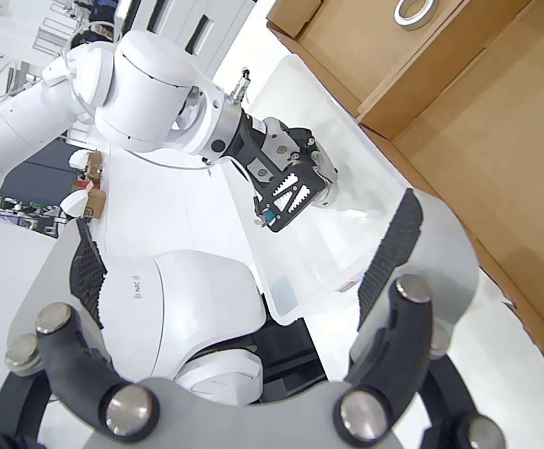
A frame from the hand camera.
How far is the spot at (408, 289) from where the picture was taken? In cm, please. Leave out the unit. 7.8
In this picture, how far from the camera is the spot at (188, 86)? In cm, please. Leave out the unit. 27.9
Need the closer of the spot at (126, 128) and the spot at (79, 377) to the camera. spot at (79, 377)
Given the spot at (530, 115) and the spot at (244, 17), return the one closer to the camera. spot at (530, 115)
